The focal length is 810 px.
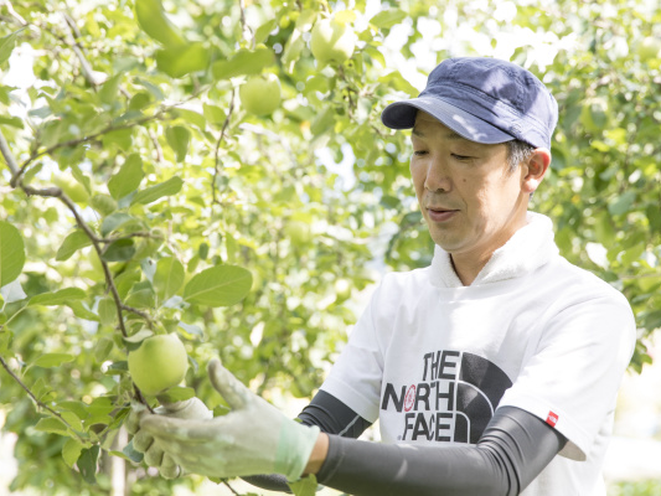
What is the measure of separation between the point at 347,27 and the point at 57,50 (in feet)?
4.23

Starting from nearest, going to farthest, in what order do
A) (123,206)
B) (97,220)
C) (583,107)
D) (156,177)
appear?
(123,206)
(97,220)
(156,177)
(583,107)

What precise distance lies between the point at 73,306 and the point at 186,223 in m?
0.99

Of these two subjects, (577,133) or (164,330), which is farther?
(577,133)

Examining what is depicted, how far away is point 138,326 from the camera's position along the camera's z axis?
111 centimetres

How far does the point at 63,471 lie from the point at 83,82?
161cm

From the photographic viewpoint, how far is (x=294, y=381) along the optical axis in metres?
3.00

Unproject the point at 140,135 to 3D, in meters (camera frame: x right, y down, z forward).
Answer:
(-0.57, -0.34, 2.44)

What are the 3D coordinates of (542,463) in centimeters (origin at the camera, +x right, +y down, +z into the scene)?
(27, 28, 103)

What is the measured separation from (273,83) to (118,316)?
68 cm

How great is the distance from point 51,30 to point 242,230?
1.12m

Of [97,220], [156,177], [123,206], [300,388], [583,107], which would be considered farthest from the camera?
[300,388]

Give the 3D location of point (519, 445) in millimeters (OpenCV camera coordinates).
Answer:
(234, 245, 998)

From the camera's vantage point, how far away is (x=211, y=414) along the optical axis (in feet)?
4.13

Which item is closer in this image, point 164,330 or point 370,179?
point 164,330

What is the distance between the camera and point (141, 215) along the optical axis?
1.59 meters

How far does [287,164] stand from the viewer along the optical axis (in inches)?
140

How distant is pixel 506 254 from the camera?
4.29 ft

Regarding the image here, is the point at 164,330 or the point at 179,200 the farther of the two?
the point at 179,200

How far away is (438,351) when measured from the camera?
4.30 feet

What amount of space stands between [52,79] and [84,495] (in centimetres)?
170

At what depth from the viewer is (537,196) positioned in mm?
3227

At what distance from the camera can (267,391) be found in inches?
134
